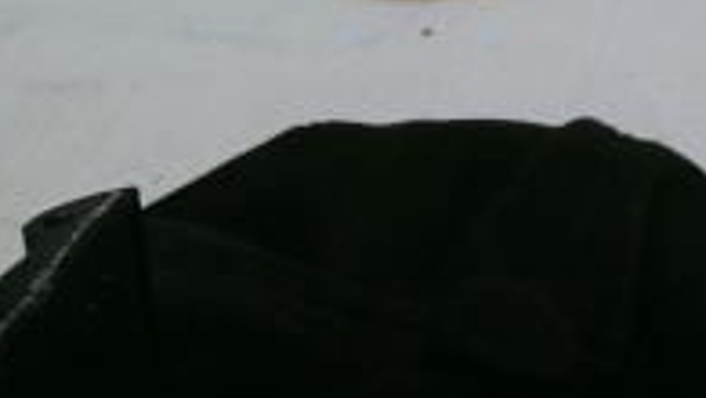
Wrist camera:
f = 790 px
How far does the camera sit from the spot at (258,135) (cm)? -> 29.7
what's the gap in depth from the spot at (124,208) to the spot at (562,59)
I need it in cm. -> 17.1
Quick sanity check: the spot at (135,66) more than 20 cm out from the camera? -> yep
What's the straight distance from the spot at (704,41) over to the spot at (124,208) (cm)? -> 21.7
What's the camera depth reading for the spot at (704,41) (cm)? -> 25.3
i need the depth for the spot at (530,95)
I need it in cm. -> 26.4
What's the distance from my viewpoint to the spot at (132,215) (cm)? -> 10.0
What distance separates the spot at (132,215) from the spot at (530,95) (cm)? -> 19.0
